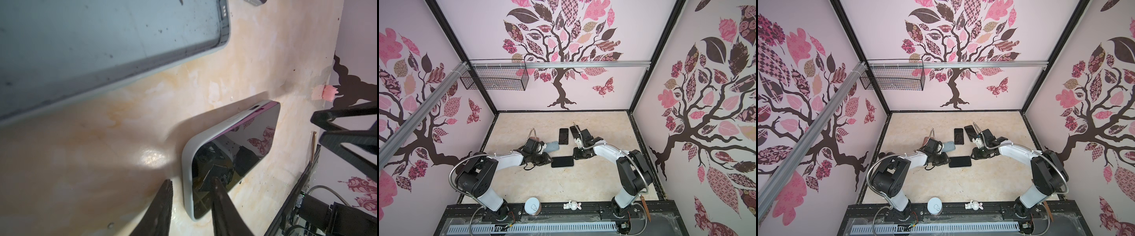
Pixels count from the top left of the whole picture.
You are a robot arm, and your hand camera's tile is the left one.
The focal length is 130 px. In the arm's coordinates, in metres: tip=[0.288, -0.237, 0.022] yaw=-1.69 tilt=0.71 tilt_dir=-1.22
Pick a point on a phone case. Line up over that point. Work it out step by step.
Phone case: pixel (186, 163)
Spot straight below the gripper: (186, 185)
Gap right in the image ~ 0.000 m
Gap up in the image ~ 0.017 m
Image right, in the arm's axes = (cos(yaw), sin(yaw)) = (cos(-1.69), sin(-1.69)) = (-0.119, -0.993)
Image up, in the arm's axes = (-sin(yaw), cos(yaw)) = (0.993, -0.119)
Move = gap right * image right + gap up * image up = 0.000 * (-0.119, -0.993) + 0.017 * (0.993, -0.119) = (0.017, -0.002) m
Goal = tip + move = (0.288, -0.237) + (0.017, -0.002) = (0.305, -0.239) m
Length of the move = sqrt(0.017**2 + (-0.002)**2) = 0.017 m
Lined up to begin with (within 0.02 m)? 0.017 < 0.02, so yes
